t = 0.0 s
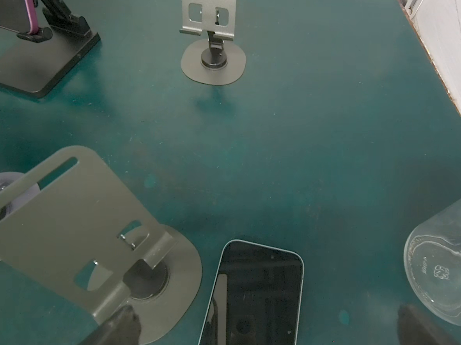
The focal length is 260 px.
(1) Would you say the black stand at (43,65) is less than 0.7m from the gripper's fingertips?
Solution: yes
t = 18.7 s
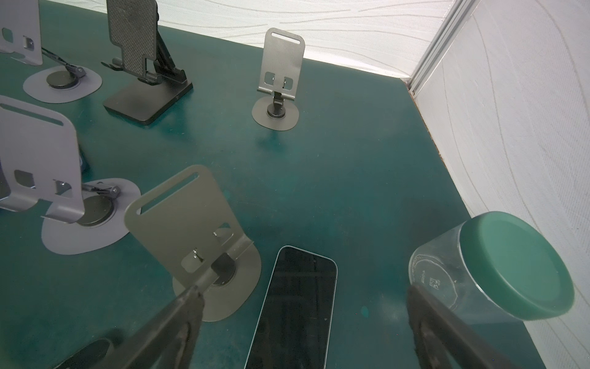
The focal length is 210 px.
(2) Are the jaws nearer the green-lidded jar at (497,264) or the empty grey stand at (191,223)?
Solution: the empty grey stand
